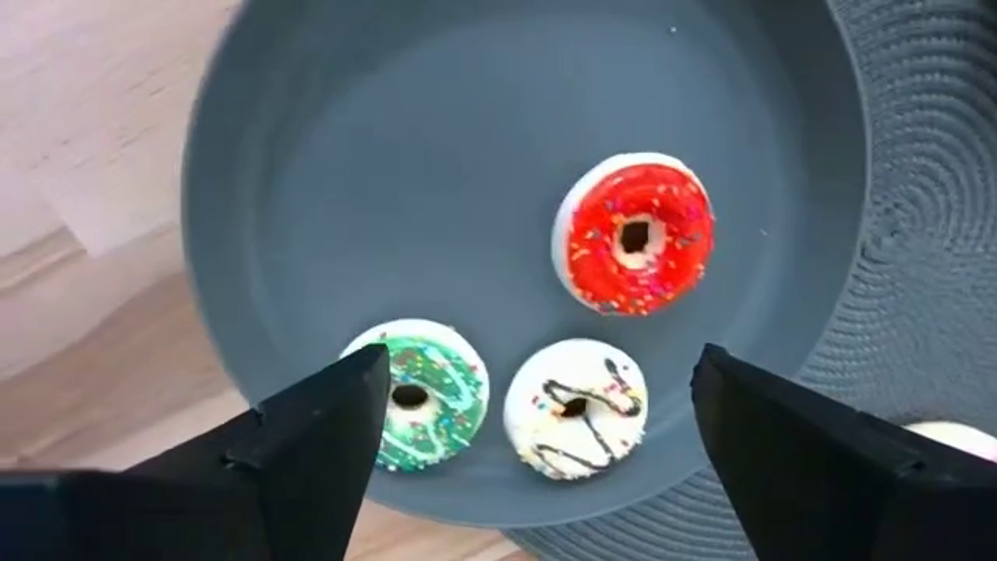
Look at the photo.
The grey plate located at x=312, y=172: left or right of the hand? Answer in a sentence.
With respect to the fingers, the grey plate located at x=312, y=172 is located on the left.
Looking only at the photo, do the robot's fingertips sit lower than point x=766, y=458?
No.
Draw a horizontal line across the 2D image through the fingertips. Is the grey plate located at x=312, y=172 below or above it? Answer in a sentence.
The grey plate located at x=312, y=172 appears above the fingertips in the 2D image.
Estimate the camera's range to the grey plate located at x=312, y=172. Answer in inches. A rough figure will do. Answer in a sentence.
The camera is separated from the grey plate located at x=312, y=172 by 5 inches.
